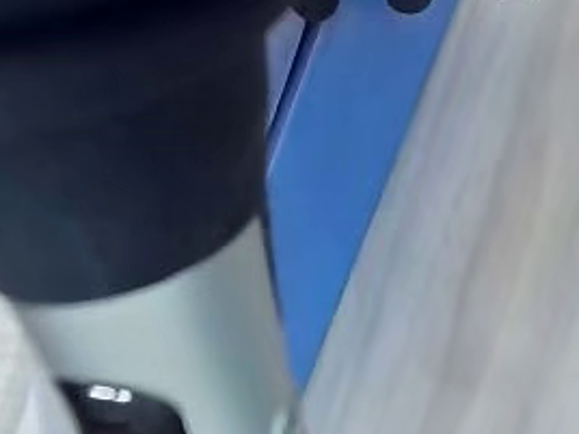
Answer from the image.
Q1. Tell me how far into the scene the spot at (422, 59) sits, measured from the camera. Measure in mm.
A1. 183 mm

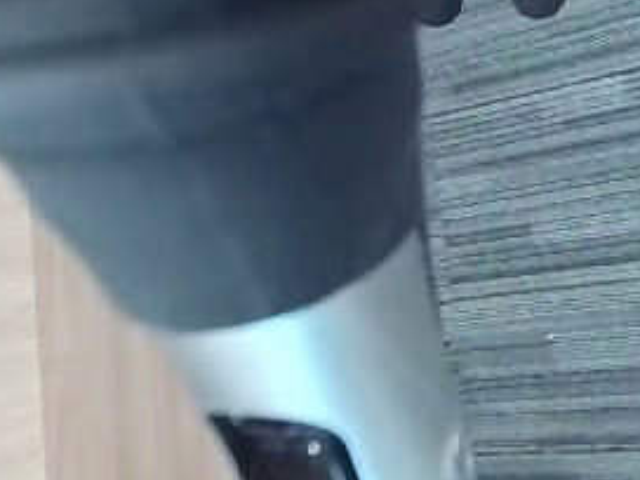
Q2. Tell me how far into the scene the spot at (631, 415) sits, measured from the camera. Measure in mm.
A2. 580 mm

